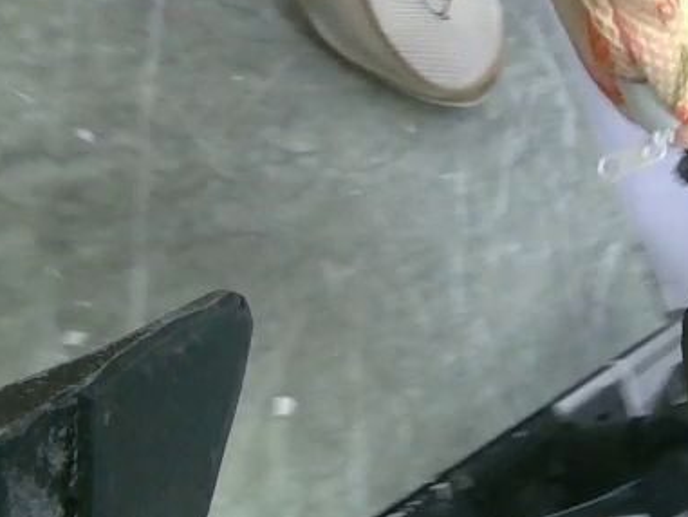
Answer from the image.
what is distance of pixel (602, 445) to the camera
Report lengths in mm. -> 477
Pixel (658, 214) and pixel (206, 259): which is further from the camera? -> pixel (658, 214)
If you measured straight from pixel (242, 129) to pixel (602, 445) with a ruler, what would you get? Report lengths in mm. -> 290
Let me check the distance from pixel (89, 349) to pixel (576, 82). Report lengths in mm. -> 526
Which object, pixel (89, 349) or pixel (576, 82), has more distance to the camera? -> pixel (576, 82)
pixel (242, 129) vs pixel (409, 105), which is further away -> pixel (409, 105)
